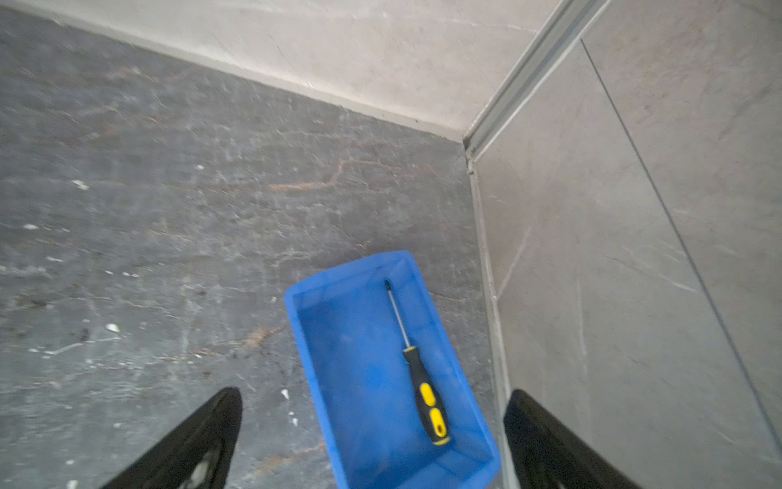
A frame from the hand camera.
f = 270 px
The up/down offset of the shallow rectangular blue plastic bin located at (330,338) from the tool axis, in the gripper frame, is 12.4 cm down.
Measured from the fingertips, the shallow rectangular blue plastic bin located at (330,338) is 20.1 cm away.
